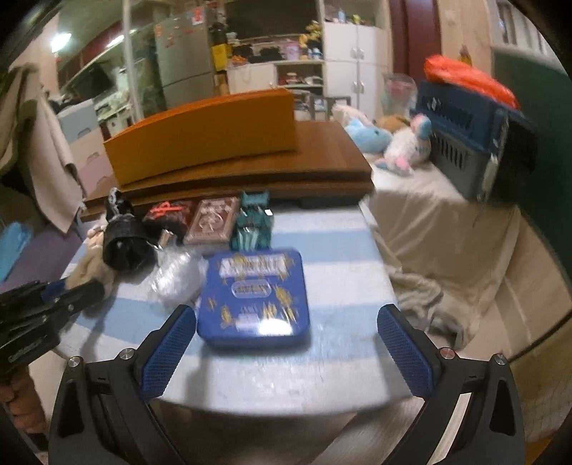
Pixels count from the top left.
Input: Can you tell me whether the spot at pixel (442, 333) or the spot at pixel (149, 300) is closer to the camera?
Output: The spot at pixel (149, 300)
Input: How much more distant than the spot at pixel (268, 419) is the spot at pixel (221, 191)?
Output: 11.3 cm
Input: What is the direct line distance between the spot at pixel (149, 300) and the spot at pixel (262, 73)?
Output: 207.3 cm
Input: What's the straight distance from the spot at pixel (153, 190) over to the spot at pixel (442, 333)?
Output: 78.0 cm
